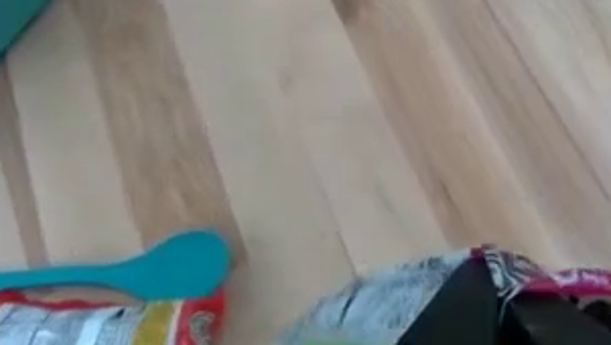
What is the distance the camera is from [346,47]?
35.8 cm

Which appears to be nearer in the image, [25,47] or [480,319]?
[480,319]

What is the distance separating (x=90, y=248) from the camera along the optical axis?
343 mm

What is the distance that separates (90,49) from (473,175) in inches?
8.93

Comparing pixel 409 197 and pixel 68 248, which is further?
pixel 68 248

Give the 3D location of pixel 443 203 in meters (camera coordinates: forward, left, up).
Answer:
(0.308, -0.066, -0.015)

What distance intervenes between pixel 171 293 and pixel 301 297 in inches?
2.22

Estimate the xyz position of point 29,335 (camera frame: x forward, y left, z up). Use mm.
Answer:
(297, 111, -68)

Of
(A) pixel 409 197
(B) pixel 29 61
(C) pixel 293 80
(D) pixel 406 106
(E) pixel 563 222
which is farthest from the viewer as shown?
(B) pixel 29 61

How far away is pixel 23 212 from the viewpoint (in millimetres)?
361

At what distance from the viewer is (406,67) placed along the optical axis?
0.344 m

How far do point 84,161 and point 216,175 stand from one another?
0.072 metres

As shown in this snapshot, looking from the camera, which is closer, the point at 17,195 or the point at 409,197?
the point at 409,197

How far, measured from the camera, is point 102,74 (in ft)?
1.269

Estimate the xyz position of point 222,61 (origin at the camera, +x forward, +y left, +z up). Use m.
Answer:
(0.372, 0.043, 0.060)

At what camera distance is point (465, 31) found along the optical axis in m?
0.345

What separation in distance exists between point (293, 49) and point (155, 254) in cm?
12.8

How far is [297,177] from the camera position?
0.333 metres

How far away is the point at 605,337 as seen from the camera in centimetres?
7.0

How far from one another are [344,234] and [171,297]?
8.1cm

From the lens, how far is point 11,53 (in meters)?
0.407

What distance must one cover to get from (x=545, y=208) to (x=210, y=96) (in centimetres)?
18.4

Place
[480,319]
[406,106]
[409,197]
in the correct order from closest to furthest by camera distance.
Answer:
[480,319] < [409,197] < [406,106]
